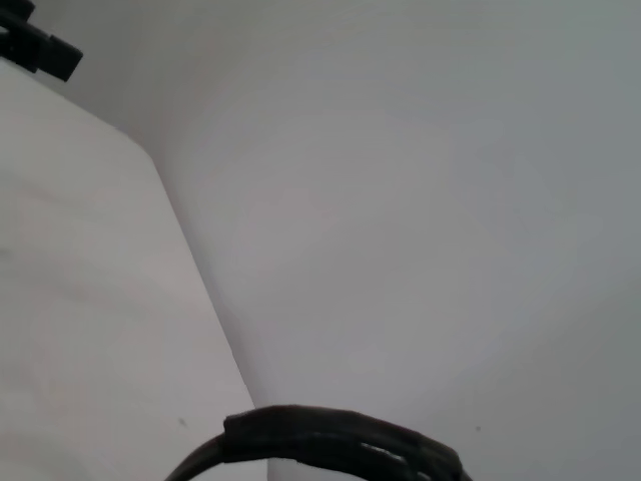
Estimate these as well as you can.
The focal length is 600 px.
Q: Need depth of pixel (219, 399) from the camera. Answer in centimetres. No need to be exact. Just the number.
A: 48
Q: Which would the camera see as farther away: pixel (244, 144) or pixel (157, 31)?
A: pixel (157, 31)
Q: Measure the straight-line distance from pixel (107, 321) to pixel (219, 399). Answer in centimetres. No need to be exact. Just the number.
A: 11
Q: What's the straight distance from pixel (604, 23) over to pixel (157, 31), in centimetres? No need to be exact. Just the number.
A: 59
Q: What's the camera's distance to pixel (604, 23), in centimetres? No need to be exact. Just the number.
A: 47
Q: how far away is pixel (107, 321) from the camera in this shot
Answer in centimetres. No need to be exact. Just the number.
A: 43
